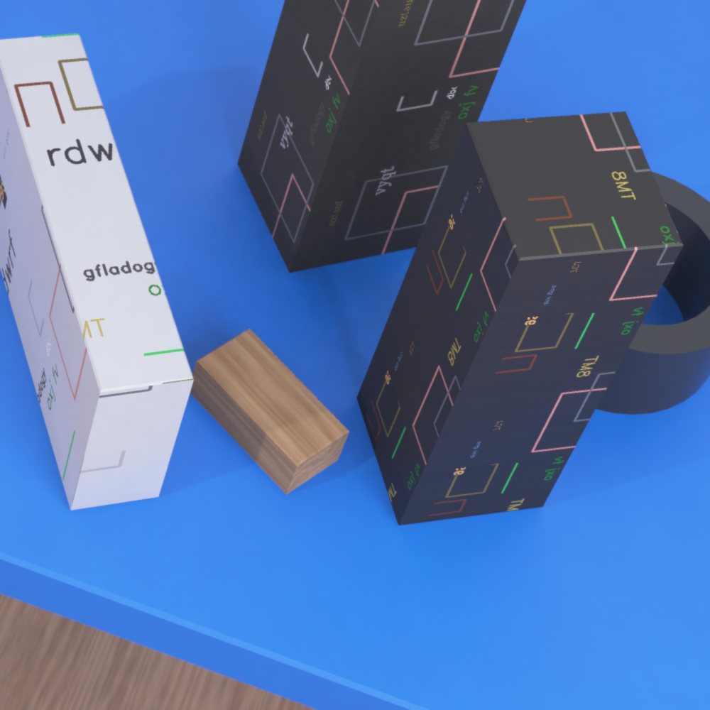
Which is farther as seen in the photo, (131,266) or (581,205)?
(131,266)

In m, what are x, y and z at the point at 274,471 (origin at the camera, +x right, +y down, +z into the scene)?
(-0.034, 0.050, 1.047)

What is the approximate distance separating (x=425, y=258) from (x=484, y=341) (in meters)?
0.06

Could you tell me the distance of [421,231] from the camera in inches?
44.71

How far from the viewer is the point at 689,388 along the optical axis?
111.8 cm

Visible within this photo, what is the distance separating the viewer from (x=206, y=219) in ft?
3.70

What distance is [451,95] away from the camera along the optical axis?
1053 mm

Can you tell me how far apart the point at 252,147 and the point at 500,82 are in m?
0.16

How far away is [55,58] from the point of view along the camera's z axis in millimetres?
1045

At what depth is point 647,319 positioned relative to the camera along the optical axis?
115.3 cm

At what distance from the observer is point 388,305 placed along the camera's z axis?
1123 millimetres

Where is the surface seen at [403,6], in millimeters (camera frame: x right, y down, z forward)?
(20, -140, 987)

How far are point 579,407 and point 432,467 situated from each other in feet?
0.22

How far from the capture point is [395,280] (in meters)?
1.13

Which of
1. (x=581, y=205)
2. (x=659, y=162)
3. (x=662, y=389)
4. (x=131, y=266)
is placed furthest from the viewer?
(x=659, y=162)

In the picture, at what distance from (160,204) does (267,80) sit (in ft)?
0.26

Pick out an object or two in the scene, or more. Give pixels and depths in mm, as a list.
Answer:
- block (268, 410): 1043 mm

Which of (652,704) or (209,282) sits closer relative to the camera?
(652,704)
